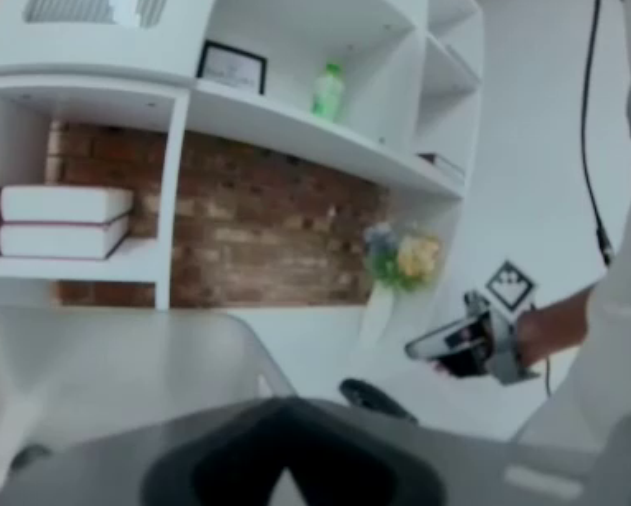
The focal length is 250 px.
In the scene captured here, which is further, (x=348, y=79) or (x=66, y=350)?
(x=348, y=79)

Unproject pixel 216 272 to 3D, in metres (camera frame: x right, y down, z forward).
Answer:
(-0.272, 0.052, 0.648)

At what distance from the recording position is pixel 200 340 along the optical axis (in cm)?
24.8

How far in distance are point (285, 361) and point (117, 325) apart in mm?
442

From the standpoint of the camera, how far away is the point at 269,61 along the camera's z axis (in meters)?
0.52

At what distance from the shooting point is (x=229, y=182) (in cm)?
60.9

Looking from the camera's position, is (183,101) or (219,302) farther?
(219,302)

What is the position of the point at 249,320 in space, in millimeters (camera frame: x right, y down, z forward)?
(-180, 186, 649)

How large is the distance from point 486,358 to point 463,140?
619mm

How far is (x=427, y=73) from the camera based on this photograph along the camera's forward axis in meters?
0.60

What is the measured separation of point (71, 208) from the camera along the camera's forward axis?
243mm

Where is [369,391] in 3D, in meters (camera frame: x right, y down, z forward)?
(0.118, 0.282, 0.465)

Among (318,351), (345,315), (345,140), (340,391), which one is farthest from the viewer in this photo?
(345,315)

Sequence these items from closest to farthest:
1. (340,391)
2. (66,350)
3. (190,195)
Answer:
(66,350) → (340,391) → (190,195)

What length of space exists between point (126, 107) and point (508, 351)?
2.046 ft

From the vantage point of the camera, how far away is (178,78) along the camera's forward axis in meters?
0.24

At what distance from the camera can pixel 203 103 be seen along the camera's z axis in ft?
1.04

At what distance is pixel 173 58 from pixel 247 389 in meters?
0.40

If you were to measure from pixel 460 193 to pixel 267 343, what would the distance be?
0.67m

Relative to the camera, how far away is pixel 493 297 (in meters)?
0.28

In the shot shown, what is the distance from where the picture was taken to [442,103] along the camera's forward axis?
2.273ft

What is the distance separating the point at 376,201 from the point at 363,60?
0.46m
